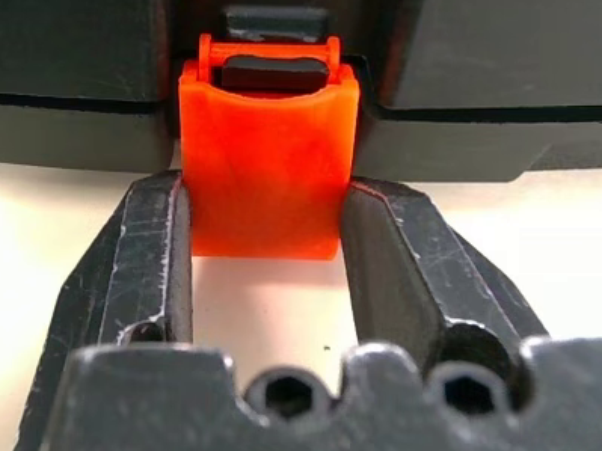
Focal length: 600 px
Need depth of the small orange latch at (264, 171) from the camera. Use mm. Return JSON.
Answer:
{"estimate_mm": 97}
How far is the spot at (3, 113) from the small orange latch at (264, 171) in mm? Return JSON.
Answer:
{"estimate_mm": 45}
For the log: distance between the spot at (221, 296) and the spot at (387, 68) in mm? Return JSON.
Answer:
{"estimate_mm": 54}
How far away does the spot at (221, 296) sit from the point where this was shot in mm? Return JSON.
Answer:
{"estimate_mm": 117}
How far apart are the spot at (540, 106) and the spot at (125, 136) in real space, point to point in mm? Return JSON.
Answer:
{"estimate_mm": 67}
